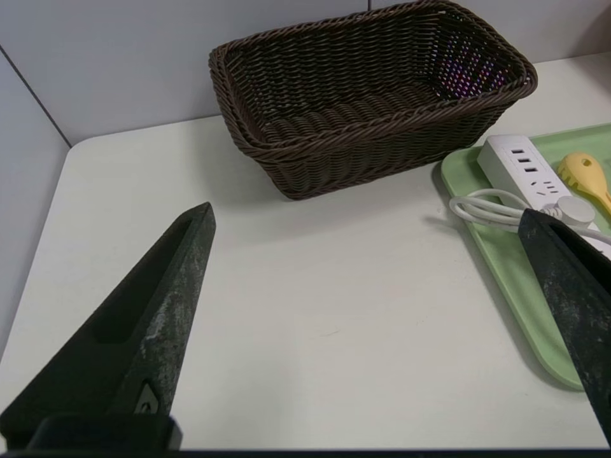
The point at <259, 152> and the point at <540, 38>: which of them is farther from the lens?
Of the two, the point at <259, 152> and the point at <540, 38>, the farther is the point at <540, 38>.
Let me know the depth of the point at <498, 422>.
From where the picture was taken, the point at <498, 422> is about 278 mm away.
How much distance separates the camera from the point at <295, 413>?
The z-distance from the camera to the point at <295, 413> is 300 mm.
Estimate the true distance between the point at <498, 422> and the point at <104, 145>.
The vector from the point at <498, 422> to the point at <104, 145> has a length of 527 mm.
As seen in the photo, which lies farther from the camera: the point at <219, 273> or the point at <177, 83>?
Of the point at <219, 273> and the point at <177, 83>, the one farther from the camera is the point at <177, 83>.
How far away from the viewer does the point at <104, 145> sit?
The camera is separated from the point at <104, 145> by 537 mm.
